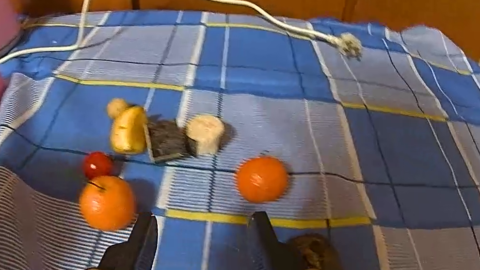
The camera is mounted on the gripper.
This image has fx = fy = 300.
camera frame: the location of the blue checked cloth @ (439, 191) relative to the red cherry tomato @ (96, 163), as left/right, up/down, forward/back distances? 0.320m to the right / 0.033m down / 0.004m back.
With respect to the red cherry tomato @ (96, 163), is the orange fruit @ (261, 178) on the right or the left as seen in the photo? Right.
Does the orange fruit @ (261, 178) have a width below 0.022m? Nope.
